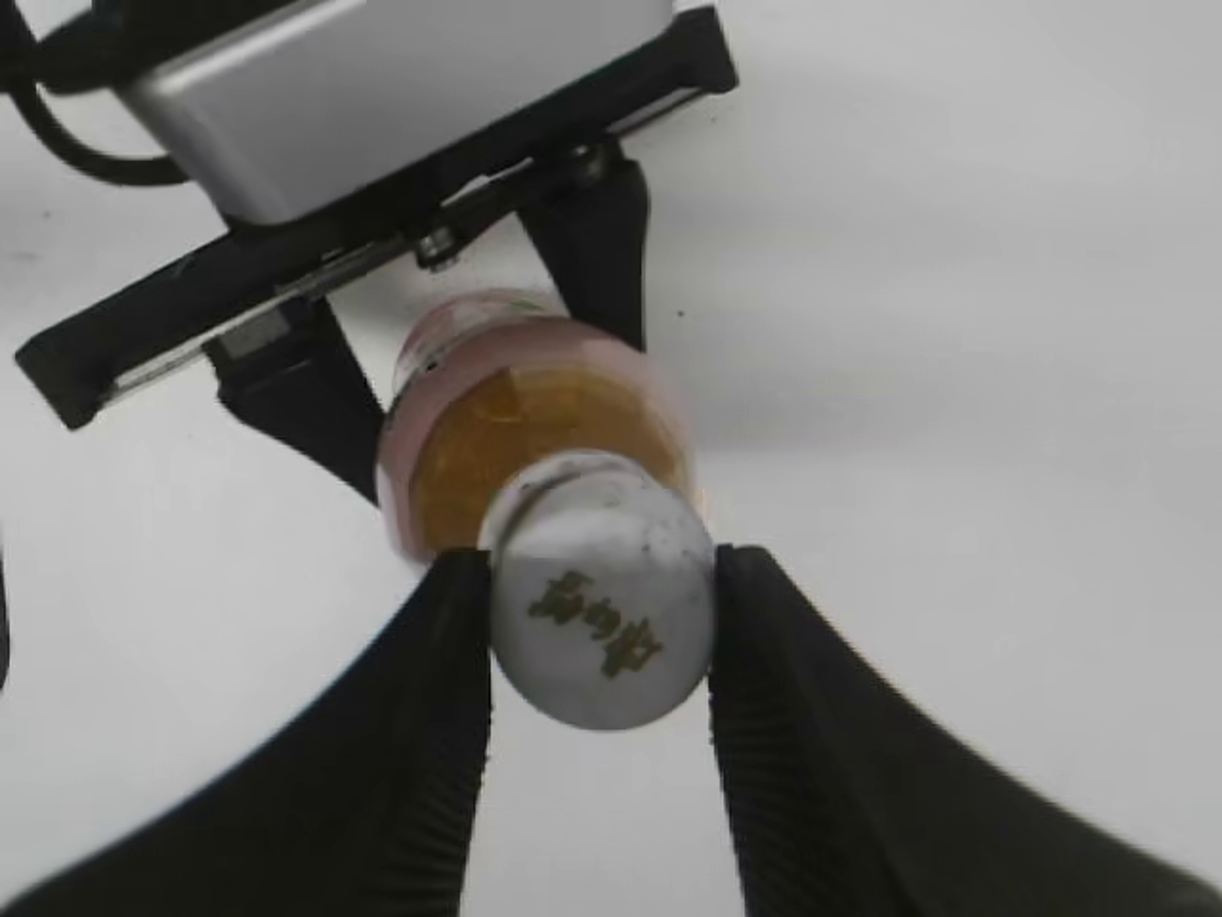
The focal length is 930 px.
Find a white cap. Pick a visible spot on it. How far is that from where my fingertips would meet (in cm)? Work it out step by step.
Where the fingertips would meet: at (606, 620), depth ≈ 12.1 cm
White cap: at (604, 602), depth ≈ 10.4 cm
Forward = object depth - fingertip depth = 10.4 - 12.1 = -1.7 cm
Right of the fingertips ≈ 0.0 cm
Down from the fingertips ≈ -0.6 cm
Distance = sqrt(forward^2 + right^2 + down^2) = sqrt((-1.7)^2 + 0.0^2 + (-0.6)^2) = 1.8 cm
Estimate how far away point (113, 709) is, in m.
0.324
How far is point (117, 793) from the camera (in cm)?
32.8
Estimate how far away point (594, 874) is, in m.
0.370
